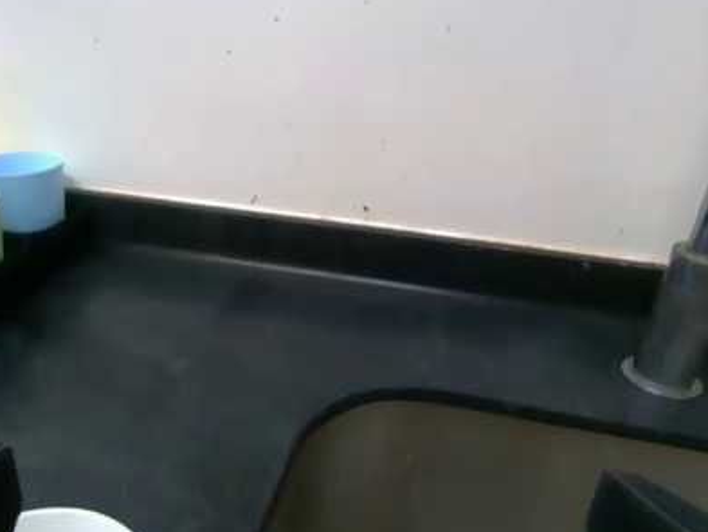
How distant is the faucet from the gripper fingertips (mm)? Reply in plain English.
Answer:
About 347 millimetres from the faucet.
